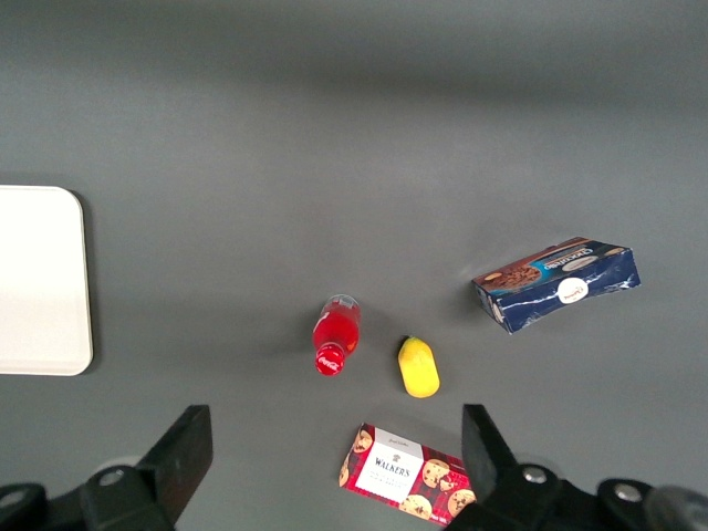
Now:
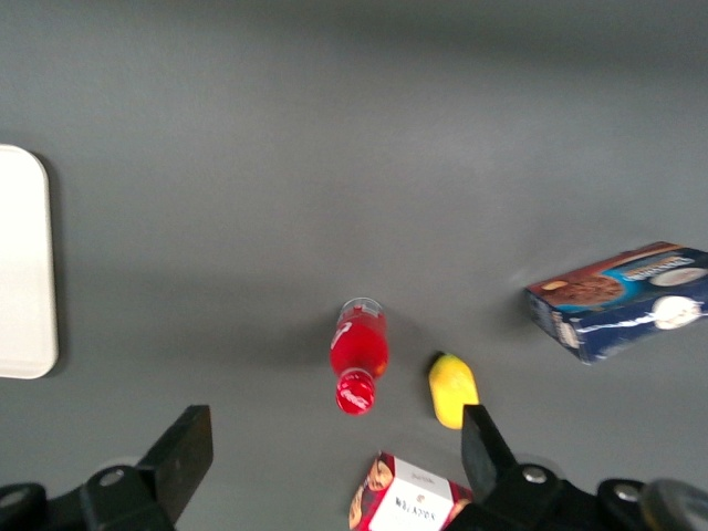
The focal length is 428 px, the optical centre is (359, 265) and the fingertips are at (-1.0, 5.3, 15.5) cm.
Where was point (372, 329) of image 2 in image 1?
[347, 317]
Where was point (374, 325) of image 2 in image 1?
[349, 314]
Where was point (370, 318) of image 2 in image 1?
[345, 309]
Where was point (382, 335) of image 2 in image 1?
[355, 322]
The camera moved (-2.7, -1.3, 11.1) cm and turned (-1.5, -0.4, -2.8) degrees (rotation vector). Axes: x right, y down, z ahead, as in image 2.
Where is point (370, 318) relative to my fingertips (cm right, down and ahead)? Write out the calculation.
In image 1: (345, 309)
Lens distortion: small
Corrected for the turn = (345, 309) rotated by (1.5, 0.4, 2.8) degrees = (346, 297)
Parallax in x = 346 - 370 = -24 px
Pixels from centre = 346 - 359 = -13 px
Depth = (focal length * move right - pixels from centre * move ahead) / parallax = (428 * (-2.7) - (-13) * 11.1) / (-24) = (-1155.6 - (-144.3)) / (-24) = -1011.3 / (-24) = 42.1 cm
Right of the camera = (x - centre x) * depth / focal length = (370 - 359) * 42.1 / 428 = 1.1 cm
Down from the camera = (y - centre y) * depth / focal length = (318 - 265) * 42.1 / 428 = 5.2 cm
From the fingertips = (right, down, depth) - fingertips = (1.1, 5.2, 42.1) - (-1.0, 5.3, 15.5) = (2.1, -0.1, 26.6) cm
If I closed now, would that point be between the fingertips? no
